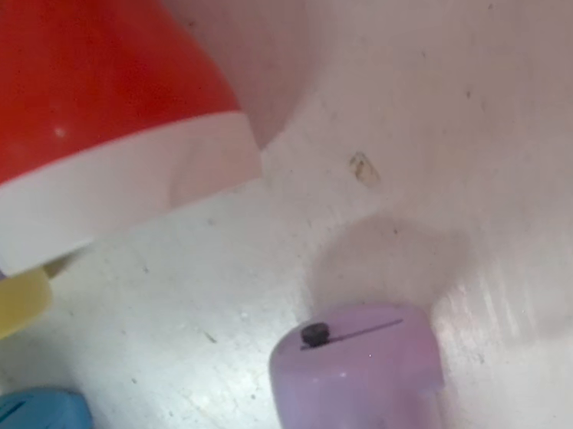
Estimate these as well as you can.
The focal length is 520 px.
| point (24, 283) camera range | 12.1 cm. |
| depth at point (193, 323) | 14.3 cm. |
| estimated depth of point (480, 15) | 10.8 cm. |
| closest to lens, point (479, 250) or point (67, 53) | Point (67, 53). |
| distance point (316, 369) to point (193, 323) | 4.9 cm. |
